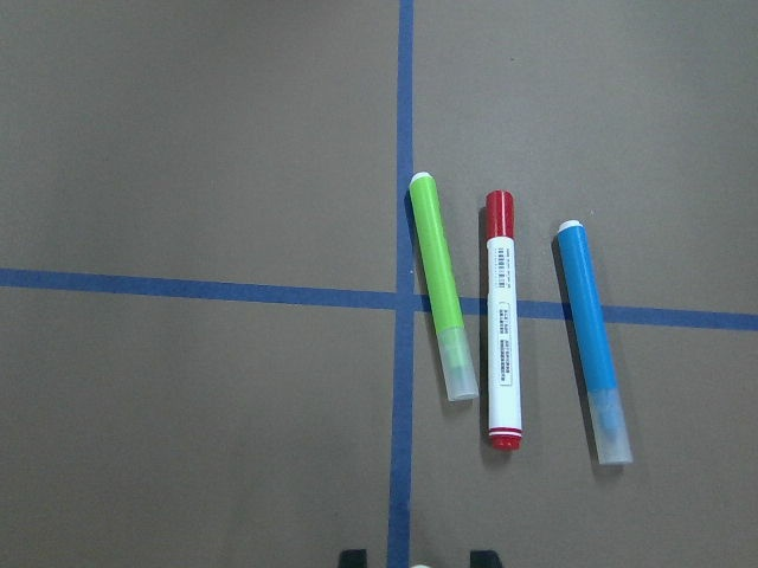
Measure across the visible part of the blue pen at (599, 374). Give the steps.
Real size ≈ 13.1 cm
Endpoints: (571, 220), (616, 463)
Size in pixels = √((616 − 571)² + (463 − 220)²) = 247 px
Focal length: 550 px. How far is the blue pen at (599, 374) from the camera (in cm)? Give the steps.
Depth = focal length × real size / size in pixels = 550 × 13.1 / 247 = 29.2 cm
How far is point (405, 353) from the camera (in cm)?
28.6
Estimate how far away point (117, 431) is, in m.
0.260
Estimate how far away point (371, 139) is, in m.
0.341
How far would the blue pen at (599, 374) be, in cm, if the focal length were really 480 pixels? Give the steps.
Depth = focal length × real size / size in pixels = 480 × 13.1 / 247 = 25.5 cm
